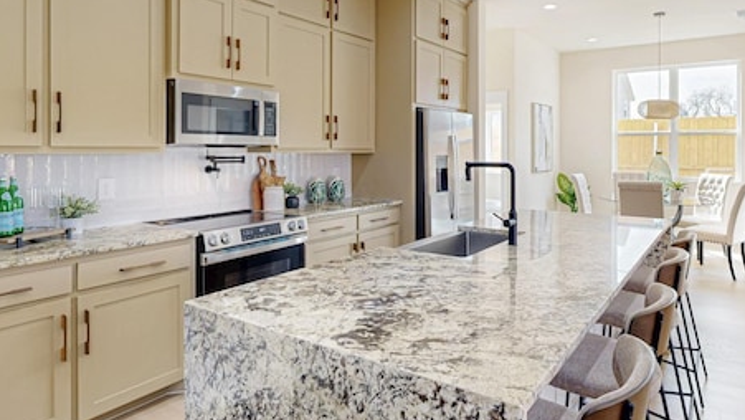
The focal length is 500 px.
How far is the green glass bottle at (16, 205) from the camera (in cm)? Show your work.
Endpoints: (15, 177), (20, 233)
Actual size ≈ 25.3 cm
Size in pixels = √((20 - 15)² + (233 - 177)²) = 56 px
Distance from the camera = focal length × actual size / size in pixels = 500 × 25.3 / 56 = 225.9 cm
